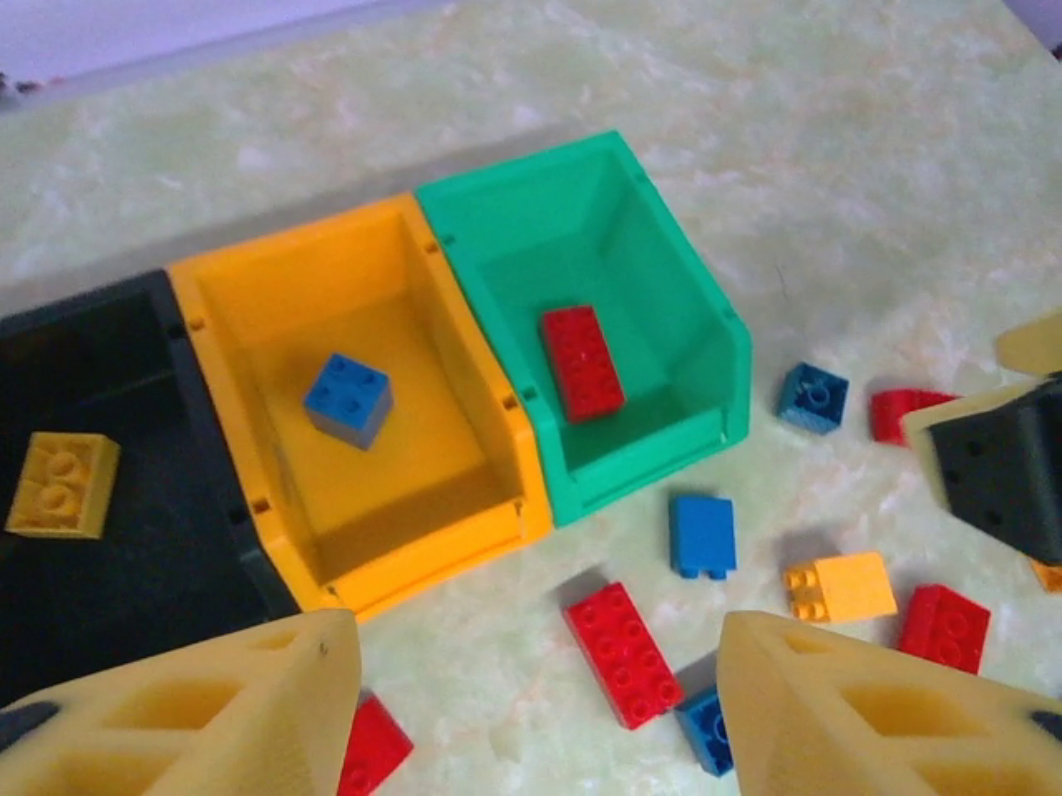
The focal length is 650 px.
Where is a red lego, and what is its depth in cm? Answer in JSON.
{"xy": [633, 672], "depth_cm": 31.7}
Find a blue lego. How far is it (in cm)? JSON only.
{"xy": [349, 402], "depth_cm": 32.3}
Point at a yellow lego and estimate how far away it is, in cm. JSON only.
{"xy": [68, 471], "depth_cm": 31.7}
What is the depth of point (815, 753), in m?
0.063
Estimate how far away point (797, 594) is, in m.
0.351
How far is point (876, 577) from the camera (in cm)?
33.7
